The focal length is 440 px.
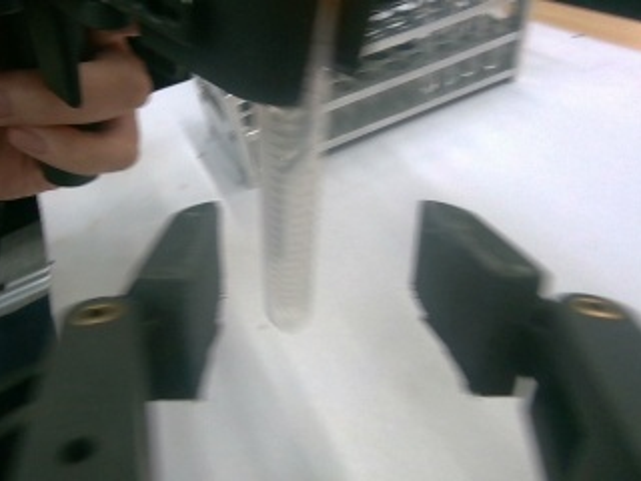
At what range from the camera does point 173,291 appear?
0.243 feet

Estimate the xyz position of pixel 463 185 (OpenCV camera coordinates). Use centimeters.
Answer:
(9.2, -3.6, 28.9)

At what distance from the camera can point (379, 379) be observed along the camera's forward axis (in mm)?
201

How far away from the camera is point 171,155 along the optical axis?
357 millimetres

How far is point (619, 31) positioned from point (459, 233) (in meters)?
0.511

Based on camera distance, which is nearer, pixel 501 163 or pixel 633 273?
pixel 633 273

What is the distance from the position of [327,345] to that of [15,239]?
4.676ft

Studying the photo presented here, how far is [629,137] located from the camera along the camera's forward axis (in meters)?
0.305

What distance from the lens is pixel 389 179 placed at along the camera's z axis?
301 mm

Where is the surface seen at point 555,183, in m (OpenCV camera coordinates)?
(0.145, -0.035, 0.280)

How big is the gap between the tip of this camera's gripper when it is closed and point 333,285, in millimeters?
130

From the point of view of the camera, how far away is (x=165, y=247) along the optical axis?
0.086 meters

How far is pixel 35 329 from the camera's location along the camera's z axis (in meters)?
0.298

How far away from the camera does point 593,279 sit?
22.7cm

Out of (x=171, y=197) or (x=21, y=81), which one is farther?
(x=171, y=197)

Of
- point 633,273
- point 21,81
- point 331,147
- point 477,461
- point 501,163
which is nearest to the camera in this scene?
point 21,81

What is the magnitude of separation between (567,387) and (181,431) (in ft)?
0.568

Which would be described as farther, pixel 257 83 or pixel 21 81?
pixel 21 81

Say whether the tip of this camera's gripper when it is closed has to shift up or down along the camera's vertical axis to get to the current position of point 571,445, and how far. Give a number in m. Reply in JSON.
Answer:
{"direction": "down", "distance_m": 0.022}

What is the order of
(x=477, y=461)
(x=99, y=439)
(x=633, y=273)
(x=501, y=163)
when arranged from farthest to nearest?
(x=501, y=163), (x=633, y=273), (x=477, y=461), (x=99, y=439)

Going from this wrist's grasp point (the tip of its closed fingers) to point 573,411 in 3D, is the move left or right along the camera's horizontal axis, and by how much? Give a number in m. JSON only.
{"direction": "right", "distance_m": 0.034}

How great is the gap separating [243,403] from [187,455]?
0.032 metres

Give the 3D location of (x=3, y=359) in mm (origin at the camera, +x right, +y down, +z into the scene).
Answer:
(-213, 80, 274)

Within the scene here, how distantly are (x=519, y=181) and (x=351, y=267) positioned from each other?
0.126 meters

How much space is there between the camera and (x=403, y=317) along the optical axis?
223 mm

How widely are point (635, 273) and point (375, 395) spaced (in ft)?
0.477

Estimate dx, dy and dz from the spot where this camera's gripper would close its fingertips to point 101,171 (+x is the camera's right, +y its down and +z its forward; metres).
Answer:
(-0.089, -0.035, 0.058)
